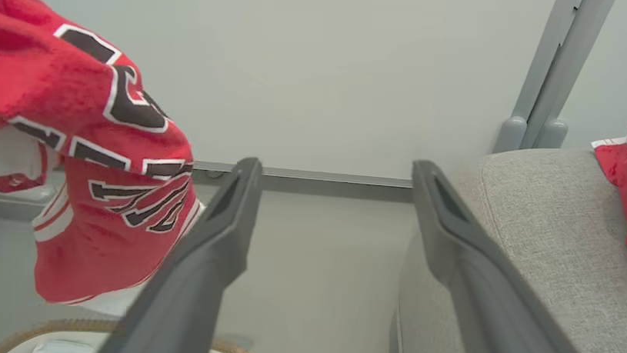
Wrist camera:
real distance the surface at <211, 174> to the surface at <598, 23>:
29.0 inches
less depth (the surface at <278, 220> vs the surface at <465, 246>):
The surface at <465, 246>
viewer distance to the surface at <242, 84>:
24.8 inches
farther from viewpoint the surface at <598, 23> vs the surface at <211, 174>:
The surface at <211, 174>
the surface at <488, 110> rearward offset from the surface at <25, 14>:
17.6 inches
